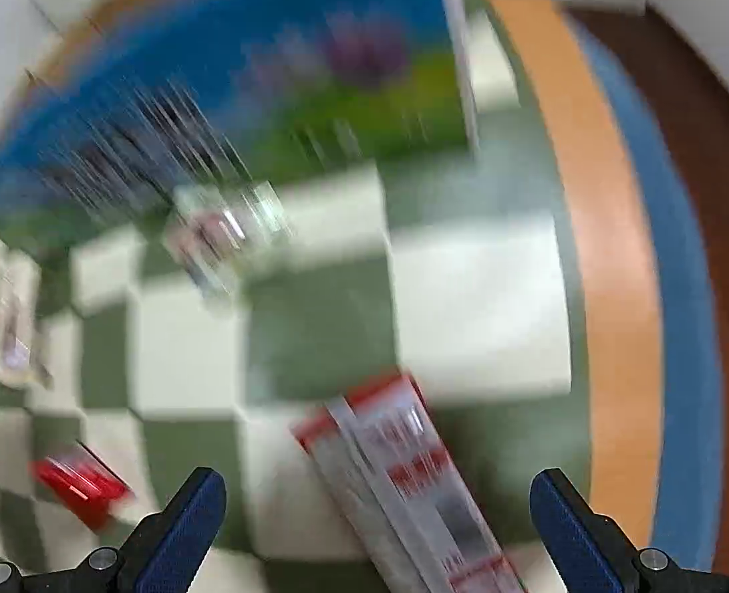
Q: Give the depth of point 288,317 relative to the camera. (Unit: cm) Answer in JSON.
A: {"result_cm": 19.9}
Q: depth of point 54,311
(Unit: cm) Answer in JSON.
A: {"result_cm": 26.9}
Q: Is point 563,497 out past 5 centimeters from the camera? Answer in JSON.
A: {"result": true}
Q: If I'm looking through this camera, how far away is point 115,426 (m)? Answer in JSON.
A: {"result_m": 0.219}
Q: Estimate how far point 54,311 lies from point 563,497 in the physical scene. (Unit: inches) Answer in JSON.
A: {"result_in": 14.1}
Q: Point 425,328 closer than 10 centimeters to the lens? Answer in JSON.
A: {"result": false}
